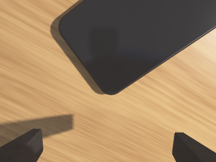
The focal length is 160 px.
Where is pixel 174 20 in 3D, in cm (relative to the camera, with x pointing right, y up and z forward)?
(5.0, 4.5, 12.2)

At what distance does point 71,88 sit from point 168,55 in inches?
3.32

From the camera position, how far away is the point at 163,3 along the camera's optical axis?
119 mm

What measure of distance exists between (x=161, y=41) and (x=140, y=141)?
94 mm

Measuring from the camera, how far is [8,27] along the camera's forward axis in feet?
0.420

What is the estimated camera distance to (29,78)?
13.7cm

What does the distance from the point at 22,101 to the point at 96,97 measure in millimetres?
66

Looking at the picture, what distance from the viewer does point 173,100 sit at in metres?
0.145

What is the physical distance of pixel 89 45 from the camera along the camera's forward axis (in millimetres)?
124

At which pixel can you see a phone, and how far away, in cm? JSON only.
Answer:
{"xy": [142, 27], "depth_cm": 12.3}

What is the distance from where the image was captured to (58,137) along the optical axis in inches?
5.91

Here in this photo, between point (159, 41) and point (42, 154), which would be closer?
point (159, 41)

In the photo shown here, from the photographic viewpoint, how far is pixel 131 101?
0.144m

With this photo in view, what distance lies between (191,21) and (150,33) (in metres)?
0.032

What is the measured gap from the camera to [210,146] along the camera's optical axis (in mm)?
157

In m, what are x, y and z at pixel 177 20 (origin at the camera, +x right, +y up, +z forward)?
(0.052, 0.045, 0.122)

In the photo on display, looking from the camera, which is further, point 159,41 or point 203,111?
point 203,111
